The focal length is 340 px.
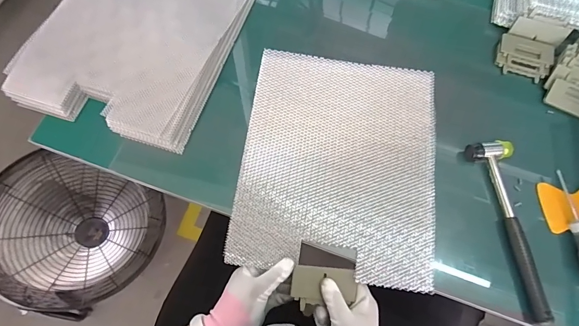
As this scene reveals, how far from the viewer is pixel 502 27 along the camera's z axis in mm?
582

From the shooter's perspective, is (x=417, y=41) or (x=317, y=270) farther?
(x=417, y=41)

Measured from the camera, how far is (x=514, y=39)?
0.556m

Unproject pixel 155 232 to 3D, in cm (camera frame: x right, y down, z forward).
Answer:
(-40.7, 21.0, 103.8)

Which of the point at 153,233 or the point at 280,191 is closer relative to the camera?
the point at 280,191

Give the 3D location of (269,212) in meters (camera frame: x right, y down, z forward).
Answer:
(-0.027, 0.068, 0.465)

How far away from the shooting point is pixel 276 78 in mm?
529

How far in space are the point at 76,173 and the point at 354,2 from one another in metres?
0.983

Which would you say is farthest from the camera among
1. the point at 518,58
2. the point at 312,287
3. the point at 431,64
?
the point at 431,64

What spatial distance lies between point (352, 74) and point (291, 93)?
0.332 ft

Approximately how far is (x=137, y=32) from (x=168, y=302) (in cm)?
47.6

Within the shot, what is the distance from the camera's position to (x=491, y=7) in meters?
0.618

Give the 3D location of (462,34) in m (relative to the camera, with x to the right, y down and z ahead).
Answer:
(0.331, -0.247, 0.652)

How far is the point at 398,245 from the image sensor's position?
18.11 inches

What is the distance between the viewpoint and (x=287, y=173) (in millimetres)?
482

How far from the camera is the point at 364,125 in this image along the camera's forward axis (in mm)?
516

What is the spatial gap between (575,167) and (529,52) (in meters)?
0.199

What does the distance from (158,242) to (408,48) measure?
0.881 metres

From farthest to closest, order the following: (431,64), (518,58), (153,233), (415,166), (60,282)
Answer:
(153,233) > (60,282) > (431,64) > (518,58) > (415,166)

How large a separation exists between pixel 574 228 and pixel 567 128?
19.7cm

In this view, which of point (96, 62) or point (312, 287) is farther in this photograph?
point (96, 62)

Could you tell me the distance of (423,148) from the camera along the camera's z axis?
1.647 ft

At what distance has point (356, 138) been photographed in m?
0.506
